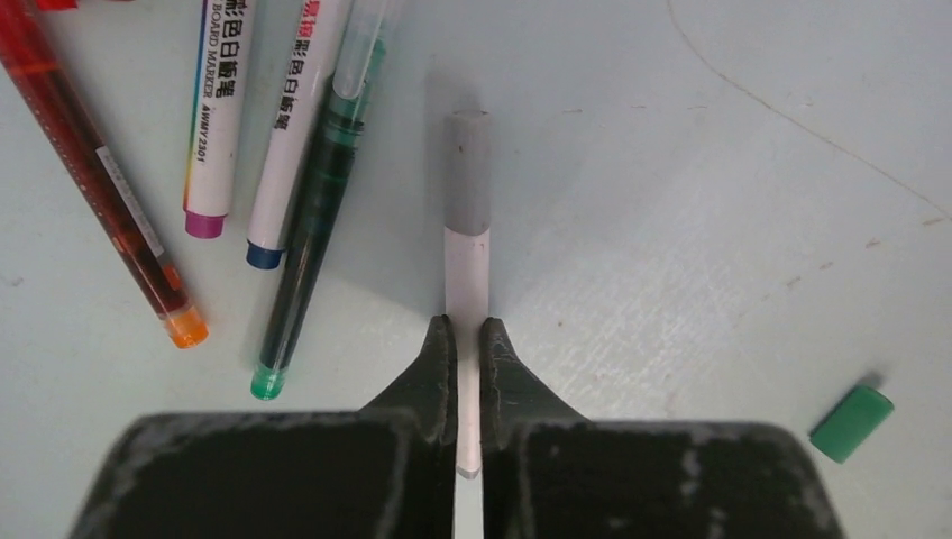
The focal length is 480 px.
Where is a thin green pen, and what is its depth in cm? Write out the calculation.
Pixel: (335, 115)
Opposite edges: (301, 190), (340, 203)
Span in the image = sqrt((340 - 301)^2 + (203 - 190)^2) = 41 px
Real span ≈ 1.0 cm
Depth = focal length * real span / span in the image = 480 * 1.0 / 41 = 11.7 cm
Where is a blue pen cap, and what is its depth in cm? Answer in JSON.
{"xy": [263, 257], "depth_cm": 12.9}
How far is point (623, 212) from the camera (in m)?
0.143
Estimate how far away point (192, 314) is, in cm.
14.0
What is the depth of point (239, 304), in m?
0.145
